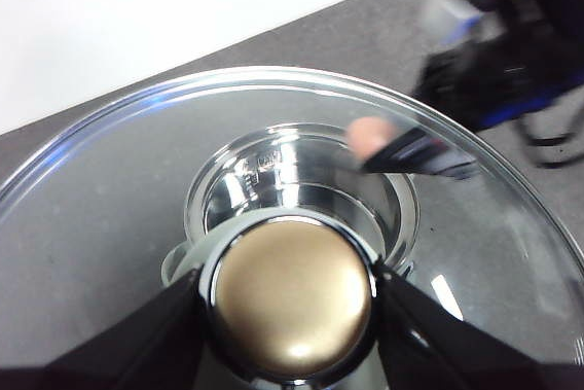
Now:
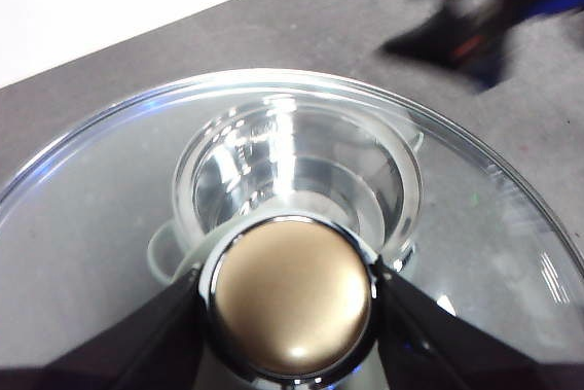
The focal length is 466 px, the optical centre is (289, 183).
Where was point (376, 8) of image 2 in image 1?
[375, 48]
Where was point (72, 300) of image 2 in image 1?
[87, 326]
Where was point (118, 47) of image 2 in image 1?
[133, 88]
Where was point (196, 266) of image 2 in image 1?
on the gripper
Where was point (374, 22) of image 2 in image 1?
[373, 61]
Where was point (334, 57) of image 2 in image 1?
hidden
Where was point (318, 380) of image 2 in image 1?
moved
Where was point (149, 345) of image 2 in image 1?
on the gripper
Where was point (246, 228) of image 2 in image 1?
moved
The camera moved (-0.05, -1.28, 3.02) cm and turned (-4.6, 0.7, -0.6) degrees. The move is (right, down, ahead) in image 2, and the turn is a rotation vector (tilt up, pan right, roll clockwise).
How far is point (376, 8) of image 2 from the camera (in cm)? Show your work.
Same point in image 1: (375, 48)
Lens distortion: small
With the camera's turn undone = (375, 48) rotated by (4.6, -0.7, 0.6) degrees = (373, 8)
Disparity in x = 373 - 376 = -3 px, too small to triangulate
Depth by eye ≈ 84.3 cm
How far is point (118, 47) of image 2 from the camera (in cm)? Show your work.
Same point in image 1: (133, 88)
Lens distortion: small
With the camera's turn undone = (133, 88) rotated by (4.6, -0.7, 0.6) degrees = (125, 46)
Disparity in x = 125 - 118 = 7 px, too small to triangulate
Depth by eye ≈ 79.3 cm
